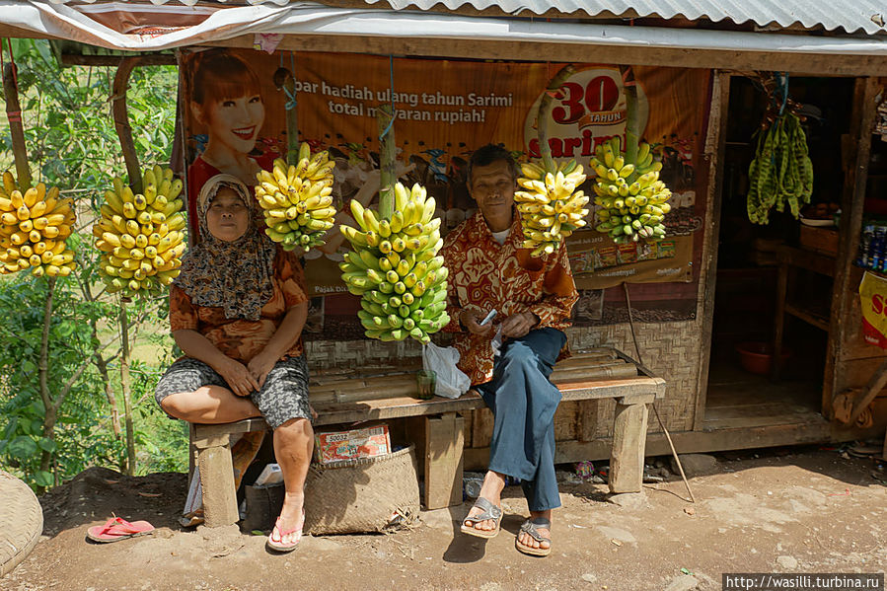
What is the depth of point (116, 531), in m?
3.812
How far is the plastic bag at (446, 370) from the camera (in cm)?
409.4
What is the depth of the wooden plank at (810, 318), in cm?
560.2
